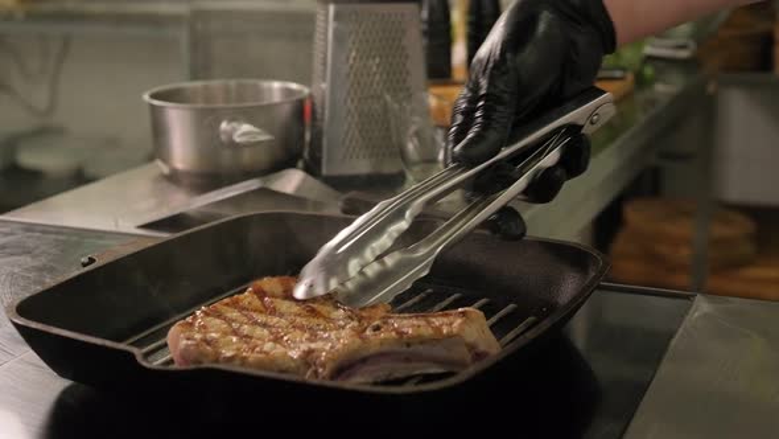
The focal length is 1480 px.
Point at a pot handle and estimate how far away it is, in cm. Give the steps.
Location: (242, 134)
Endpoints: (219, 130), (273, 138)
Size in pixels = √((273 − 219)² + (138 − 130)²) = 55 px
True size ≈ 4.8 cm
Depth = focal length × true size / size in pixels = 1480 × 4.8 / 55 = 129.2 cm
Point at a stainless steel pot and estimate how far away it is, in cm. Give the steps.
Location: (227, 127)
Endpoints: (152, 131), (305, 122)
Size in pixels = √((305 − 152)² + (131 − 122)²) = 153 px
True size ≈ 13.7 cm
Depth = focal length × true size / size in pixels = 1480 × 13.7 / 153 = 132.5 cm
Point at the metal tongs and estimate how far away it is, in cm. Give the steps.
Location: (395, 214)
Endpoints: (303, 299), (611, 98)
Size in pixels = √((611 − 303)² + (299 − 98)²) = 368 px
True size ≈ 22.5 cm
Depth = focal length × true size / size in pixels = 1480 × 22.5 / 368 = 90.5 cm
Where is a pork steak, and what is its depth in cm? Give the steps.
Location: (329, 337)
Endpoints: (170, 329), (498, 345)
Size in pixels = √((498 − 170)² + (345 − 329)²) = 328 px
True size ≈ 18.5 cm
Depth = focal length × true size / size in pixels = 1480 × 18.5 / 328 = 83.5 cm
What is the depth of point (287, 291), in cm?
92.9
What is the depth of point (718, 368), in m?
0.878
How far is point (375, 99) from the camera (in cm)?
135.8
